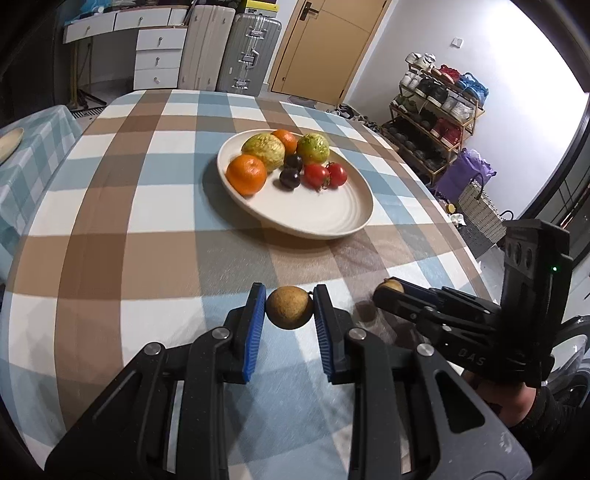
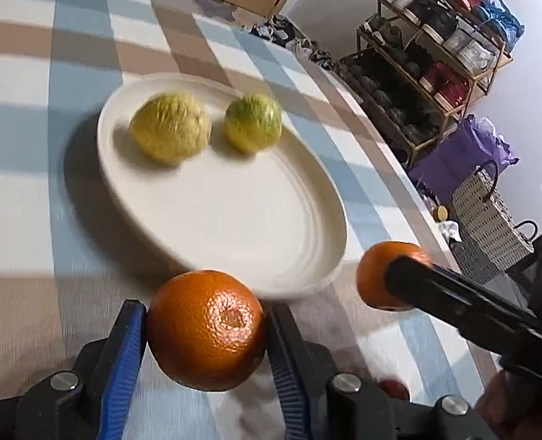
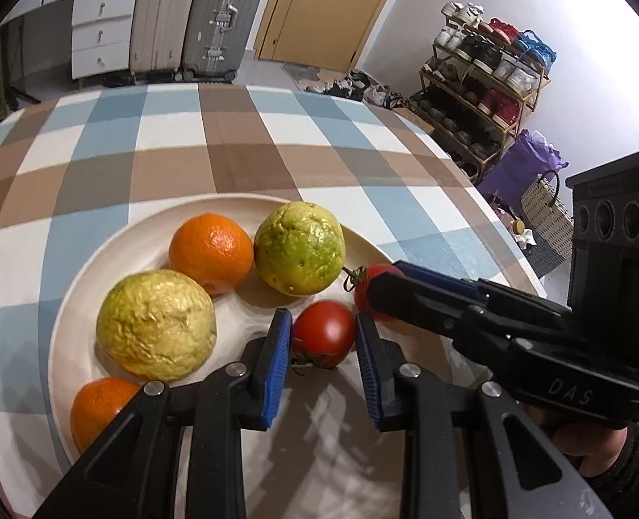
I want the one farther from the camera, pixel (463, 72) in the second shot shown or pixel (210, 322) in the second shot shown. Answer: pixel (463, 72) in the second shot shown
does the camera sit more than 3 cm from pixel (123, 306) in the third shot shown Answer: yes
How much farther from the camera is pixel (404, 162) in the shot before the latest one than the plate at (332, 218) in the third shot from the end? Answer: 143 cm
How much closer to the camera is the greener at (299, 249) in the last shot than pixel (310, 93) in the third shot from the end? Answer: 210 cm
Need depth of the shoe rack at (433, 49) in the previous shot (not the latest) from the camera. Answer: 154 cm
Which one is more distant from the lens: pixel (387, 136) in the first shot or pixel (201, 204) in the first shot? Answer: pixel (387, 136) in the first shot
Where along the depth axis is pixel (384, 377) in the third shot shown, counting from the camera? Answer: 8 cm
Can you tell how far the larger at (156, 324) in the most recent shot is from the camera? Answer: 8 cm
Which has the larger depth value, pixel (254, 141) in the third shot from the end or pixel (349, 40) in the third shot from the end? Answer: pixel (349, 40) in the third shot from the end
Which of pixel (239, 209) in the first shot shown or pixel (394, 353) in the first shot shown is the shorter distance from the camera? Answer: pixel (394, 353) in the first shot shown
